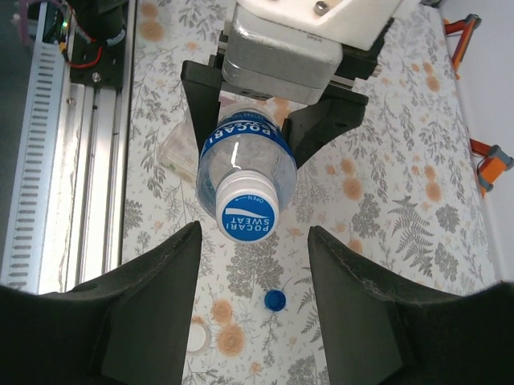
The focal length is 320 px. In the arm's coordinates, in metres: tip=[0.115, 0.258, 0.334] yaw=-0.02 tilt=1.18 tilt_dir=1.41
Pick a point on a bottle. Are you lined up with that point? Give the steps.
Bottle: at (246, 168)
Where the gripper would land if lowered vertically: (254, 231)
Gap right in the picture ≈ -0.003 m
Gap up in the picture ≈ 0.035 m
Picture right, in the arm's axes = (cos(yaw), sin(yaw)) = (cos(-0.02), sin(-0.02)) = (1.000, -0.020)
Picture up, in the arm's axes = (-sin(yaw), cos(yaw)) = (0.020, 1.000)
Move = gap right × picture right + gap up × picture up = -0.003 × (1.000, -0.020) + 0.035 × (0.020, 1.000) = (-0.002, 0.035) m
Goal = tip + move = (0.115, 0.258) + (-0.002, 0.035) = (0.113, 0.293) m
Length of the move = √((-0.002)² + 0.035²) = 0.035 m
Lined up (within 0.02 m)? 0.035 ≥ 0.02, so no
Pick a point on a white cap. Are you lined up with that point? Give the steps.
White cap: at (246, 200)
Where the gripper would land if lowered vertically: (254, 231)
Gap right in the picture ≈ -0.007 m
Gap up in the picture ≈ 0.013 m
Picture right, in the arm's axes = (cos(yaw), sin(yaw)) = (cos(-0.02), sin(-0.02)) = (1.000, -0.020)
Picture up, in the arm's axes = (-sin(yaw), cos(yaw)) = (0.020, 1.000)
Move = gap right × picture right + gap up × picture up = -0.007 × (1.000, -0.020) + 0.013 × (0.020, 1.000) = (-0.007, 0.013) m
Goal = tip + move = (0.115, 0.258) + (-0.007, 0.013) = (0.108, 0.271) m
Length of the move = √((-0.007)² + 0.013²) = 0.015 m
Lined up (within 0.02 m)? 0.015 < 0.02, so yes
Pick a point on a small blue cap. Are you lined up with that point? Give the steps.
Small blue cap: at (275, 298)
Where the gripper would land if lowered vertically: (254, 231)
Gap right in the picture ≈ 0.144 m
Gap up in the picture ≈ -0.043 m
Picture right, in the arm's axes = (cos(yaw), sin(yaw)) = (cos(-0.02), sin(-0.02)) = (1.000, -0.020)
Picture up, in the arm's axes = (-sin(yaw), cos(yaw)) = (0.020, 1.000)
Move = gap right × picture right + gap up × picture up = 0.144 × (1.000, -0.020) + (-0.043) × (0.020, 1.000) = (0.143, -0.046) m
Goal = tip + move = (0.115, 0.258) + (0.143, -0.046) = (0.258, 0.212) m
Length of the move = √(0.143² + (-0.046)²) = 0.150 m
Lined up (within 0.02 m)? 0.150 ≥ 0.02, so no
